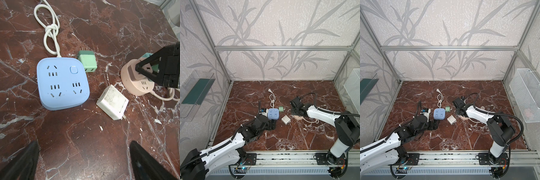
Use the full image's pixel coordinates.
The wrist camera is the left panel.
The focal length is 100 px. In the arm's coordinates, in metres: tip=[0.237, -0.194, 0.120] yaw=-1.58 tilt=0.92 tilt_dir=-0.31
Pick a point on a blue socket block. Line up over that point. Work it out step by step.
Blue socket block: at (62, 82)
Going straight down, the gripper lands at: (62, 142)
Offset right in the picture ~ -0.014 m
Offset up in the picture ~ 0.099 m
Picture right, in the arm's axes = (cos(yaw), sin(yaw)) = (cos(-1.58), sin(-1.58)) = (-0.009, -1.000)
Picture up, in the arm's axes = (-sin(yaw), cos(yaw)) = (1.000, -0.009)
Move = offset right * picture right + offset up * picture up = -0.014 * (-0.009, -1.000) + 0.099 * (1.000, -0.009) = (0.099, 0.013) m
Target = tip + move = (0.237, -0.194) + (0.099, 0.013) = (0.336, -0.181) m
Distance to move = sqrt(0.099**2 + 0.013**2) = 0.100 m
Lined up before moving (within 0.02 m)? 0.100 >= 0.02, so no
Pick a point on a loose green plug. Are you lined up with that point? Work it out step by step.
Loose green plug: at (87, 63)
Going straight down, the gripper lands at: (62, 142)
Offset right in the picture ~ 0.042 m
Offset up in the picture ~ 0.158 m
Picture right, in the arm's axes = (cos(yaw), sin(yaw)) = (cos(-1.58), sin(-1.58)) = (-0.009, -1.000)
Picture up, in the arm's axes = (-sin(yaw), cos(yaw)) = (1.000, -0.009)
Move = offset right * picture right + offset up * picture up = 0.042 * (-0.009, -1.000) + 0.158 * (1.000, -0.009) = (0.158, -0.043) m
Target = tip + move = (0.237, -0.194) + (0.158, -0.043) = (0.395, -0.237) m
Distance to move = sqrt(0.158**2 + (-0.043)**2) = 0.164 m
Lined up (within 0.02 m)? 0.164 >= 0.02, so no
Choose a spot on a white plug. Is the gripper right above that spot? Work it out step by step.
White plug: at (112, 103)
Going straight down, the gripper lands at: (62, 142)
Offset right in the picture ~ 0.097 m
Offset up in the picture ~ 0.070 m
Picture right, in the arm's axes = (cos(yaw), sin(yaw)) = (cos(-1.58), sin(-1.58)) = (-0.009, -1.000)
Picture up, in the arm's axes = (-sin(yaw), cos(yaw)) = (1.000, -0.009)
Move = offset right * picture right + offset up * picture up = 0.097 * (-0.009, -1.000) + 0.070 * (1.000, -0.009) = (0.069, -0.098) m
Target = tip + move = (0.237, -0.194) + (0.069, -0.098) = (0.306, -0.292) m
Distance to move = sqrt(0.069**2 + (-0.098)**2) = 0.120 m
Lined up (within 0.02 m)? 0.120 >= 0.02, so no
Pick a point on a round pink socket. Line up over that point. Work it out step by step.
Round pink socket: at (134, 89)
Going straight down, the gripper lands at: (62, 142)
Offset right in the picture ~ 0.184 m
Offset up in the picture ~ 0.118 m
Picture right, in the arm's axes = (cos(yaw), sin(yaw)) = (cos(-1.58), sin(-1.58)) = (-0.009, -1.000)
Picture up, in the arm's axes = (-sin(yaw), cos(yaw)) = (1.000, -0.009)
Move = offset right * picture right + offset up * picture up = 0.184 * (-0.009, -1.000) + 0.118 * (1.000, -0.009) = (0.116, -0.185) m
Target = tip + move = (0.237, -0.194) + (0.116, -0.185) = (0.353, -0.379) m
Distance to move = sqrt(0.116**2 + (-0.185)**2) = 0.218 m
Lined up before moving (within 0.02 m)? 0.218 >= 0.02, so no
